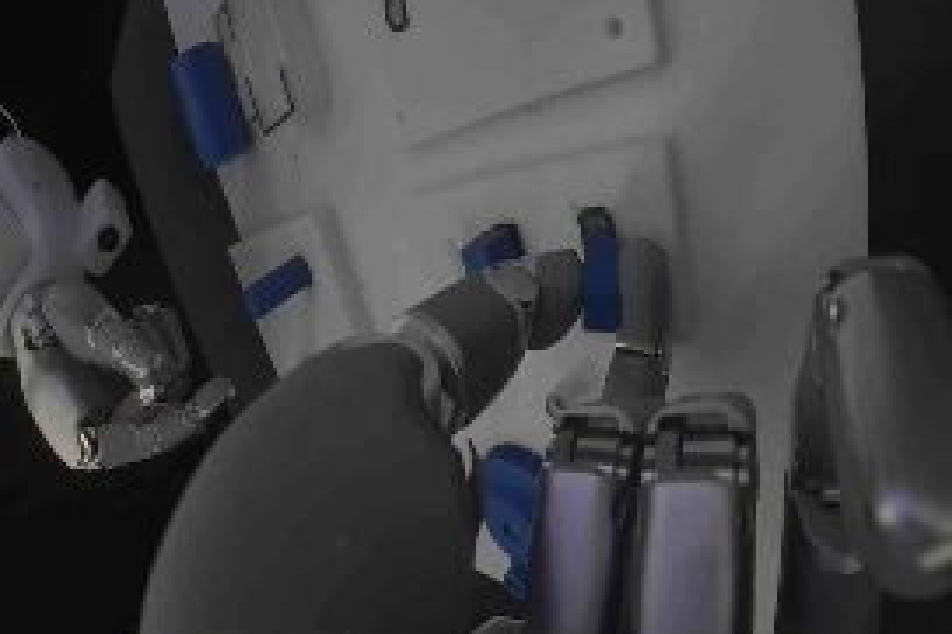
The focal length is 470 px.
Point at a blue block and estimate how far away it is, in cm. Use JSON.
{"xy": [204, 78], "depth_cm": 22.9}
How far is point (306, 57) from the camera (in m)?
0.19
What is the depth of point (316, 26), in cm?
18.8
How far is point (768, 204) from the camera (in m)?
0.12
